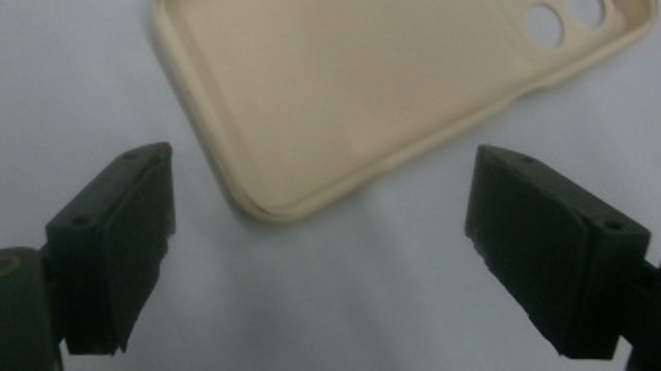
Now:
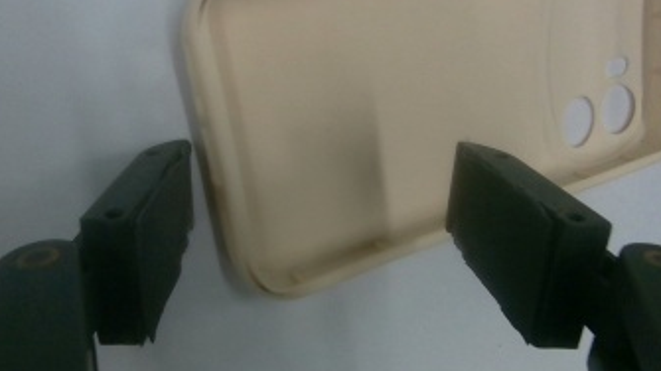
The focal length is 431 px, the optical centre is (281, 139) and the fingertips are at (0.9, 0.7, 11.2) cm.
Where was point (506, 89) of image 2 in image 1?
[454, 15]
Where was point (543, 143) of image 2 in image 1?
[514, 52]
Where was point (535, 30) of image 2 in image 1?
out of view
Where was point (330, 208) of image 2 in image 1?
[313, 145]
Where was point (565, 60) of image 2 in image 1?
out of view
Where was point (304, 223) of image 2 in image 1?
[294, 163]
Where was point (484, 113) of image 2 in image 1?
[439, 40]
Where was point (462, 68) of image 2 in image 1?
[403, 8]
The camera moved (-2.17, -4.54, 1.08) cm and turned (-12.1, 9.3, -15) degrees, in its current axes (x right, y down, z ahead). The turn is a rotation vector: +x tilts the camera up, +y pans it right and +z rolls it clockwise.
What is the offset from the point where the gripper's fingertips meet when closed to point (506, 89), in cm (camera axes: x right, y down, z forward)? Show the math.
Match in image 1: (454, 15)
Lens distortion: small
With the camera's turn undone = (454, 15) rotated by (12.1, -9.3, 15) degrees = (425, -37)
Disparity in y = -37 − 89 = -126 px
Pixels from centre = -37 − 139 = -176 px
Depth = (focal length × move down − pixels from centre × move ahead) / disparity = (431 × (-4.54) − (-176) × 1.08) / (-126) = (-1956.74 − (-190.08)) / (-126) = -1766.66 / (-126) = 14.0 cm
Right of the camera = (x − centre x) × depth / focal length = (506 − 281) × 14.0 / 431 = 7.3 cm
Down from the camera = (y − centre y) × depth / focal length = (89 − 139) × 14.0 / 431 = -1.6 cm
Offset = (right, down, depth) − fingertips = (7.3, -1.6, 14.0) − (0.9, 0.7, 11.2) = (6.4, -2.3, 2.8) cm
Between the fingers? no
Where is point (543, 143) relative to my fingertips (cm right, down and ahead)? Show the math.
Match in image 1: (514, 52)
Lens distortion: small
With the camera's turn undone = (514, 52) rotated by (12.1, -9.3, 15) degrees = (465, 18)
Disparity in y = 18 − 143 = -125 px
Pixels from centre = 18 − 139 = -121 px
Depth = (focal length × move down − pixels from centre × move ahead) / disparity = (431 × (-4.54) − (-121) × 1.08) / (-125) = (-1956.74 − (-130.68)) / (-125) = -1826.06 / (-125) = 14.6 cm
Right of the camera = (x − centre x) × depth / focal length = (543 − 281) × 14.6 / 431 = 8.9 cm
Down from the camera = (y − centre y) × depth / focal length = (143 − 139) × 14.6 / 431 = 0.1 cm
Offset = (right, down, depth) − fingertips = (8.9, 0.1, 14.6) − (0.9, 0.7, 11.2) = (8.0, -0.6, 3.4) cm
Between the fingers? no
